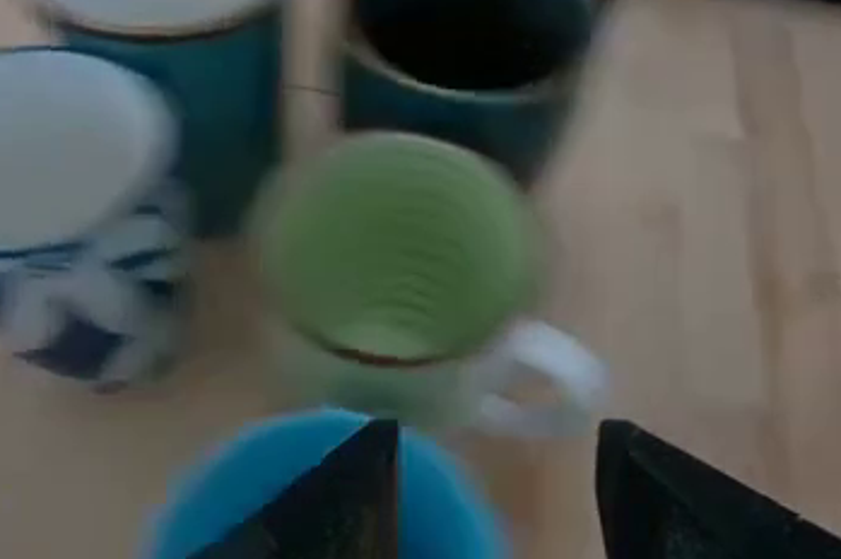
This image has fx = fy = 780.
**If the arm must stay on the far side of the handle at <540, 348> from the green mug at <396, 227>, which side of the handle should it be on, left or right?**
right

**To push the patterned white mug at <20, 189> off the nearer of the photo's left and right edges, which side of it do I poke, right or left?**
right

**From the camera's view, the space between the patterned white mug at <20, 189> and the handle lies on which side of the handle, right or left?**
left

